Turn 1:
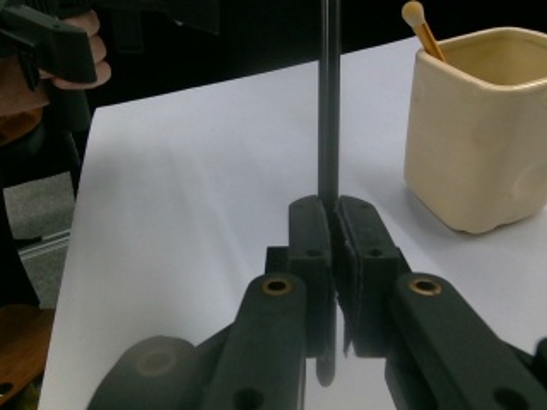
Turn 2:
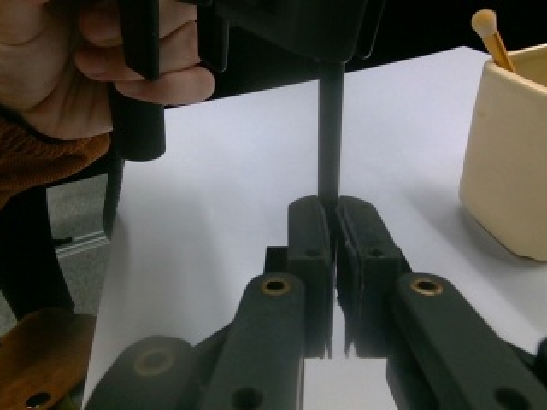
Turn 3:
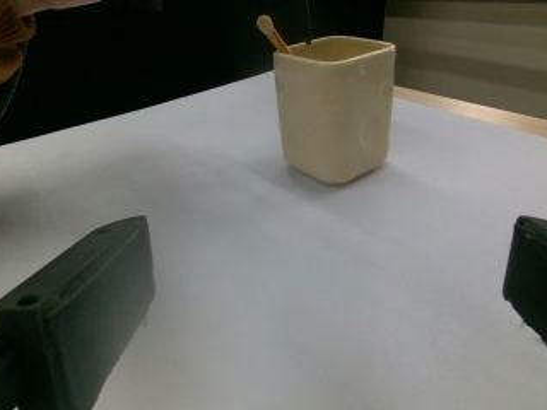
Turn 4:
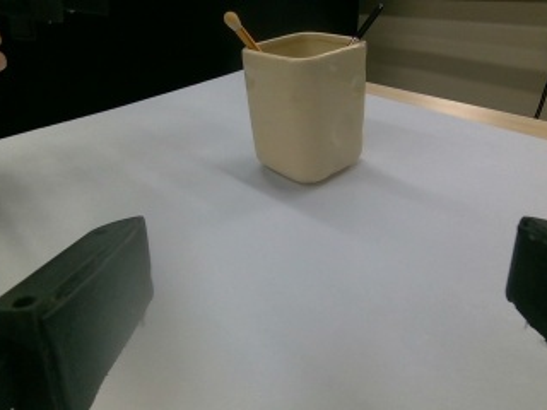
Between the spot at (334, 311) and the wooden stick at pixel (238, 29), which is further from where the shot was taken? wooden stick at pixel (238, 29)
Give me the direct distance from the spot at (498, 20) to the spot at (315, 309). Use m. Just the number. 1.422
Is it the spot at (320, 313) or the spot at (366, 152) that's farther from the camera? spot at (366, 152)
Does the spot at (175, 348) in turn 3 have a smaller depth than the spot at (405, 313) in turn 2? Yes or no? no
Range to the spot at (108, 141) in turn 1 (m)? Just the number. 0.430
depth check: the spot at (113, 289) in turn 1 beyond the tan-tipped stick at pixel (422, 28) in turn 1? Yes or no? yes
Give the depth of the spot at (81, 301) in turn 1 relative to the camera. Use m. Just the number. 0.257
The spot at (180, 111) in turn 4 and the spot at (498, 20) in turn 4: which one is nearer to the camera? spot at (180, 111) in turn 4
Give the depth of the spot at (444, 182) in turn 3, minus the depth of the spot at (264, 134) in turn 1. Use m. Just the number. -0.076
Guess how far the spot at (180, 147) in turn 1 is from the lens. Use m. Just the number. 0.397
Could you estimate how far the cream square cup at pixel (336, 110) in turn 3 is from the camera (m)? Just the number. 0.285
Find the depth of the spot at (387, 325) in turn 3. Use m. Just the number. 0.206
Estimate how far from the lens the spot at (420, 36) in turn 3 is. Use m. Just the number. 1.473
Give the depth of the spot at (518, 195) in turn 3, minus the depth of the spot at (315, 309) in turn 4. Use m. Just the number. 0.074
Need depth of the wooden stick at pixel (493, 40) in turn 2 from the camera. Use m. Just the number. 0.200
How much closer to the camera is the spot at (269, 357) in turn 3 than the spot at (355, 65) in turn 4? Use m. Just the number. 0.089
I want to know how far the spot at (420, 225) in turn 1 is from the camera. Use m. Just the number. 0.264
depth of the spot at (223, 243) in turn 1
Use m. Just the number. 0.279
